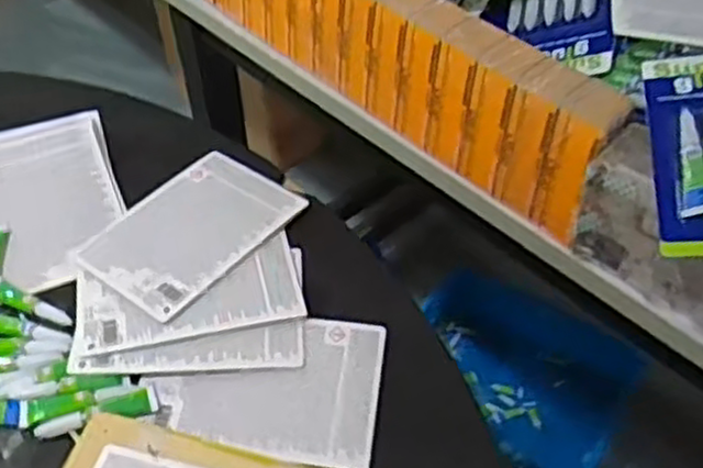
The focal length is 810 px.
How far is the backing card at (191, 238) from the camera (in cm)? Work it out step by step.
Opposite edges: (76, 262), (307, 200)
Real span ~ 20.1 cm
Span in pixels = sqrt((307 - 76)**2 + (262 - 200)**2) = 239 px
Distance = focal length * real span / span in pixels = 810 * 20.1 / 239 = 68.1 cm
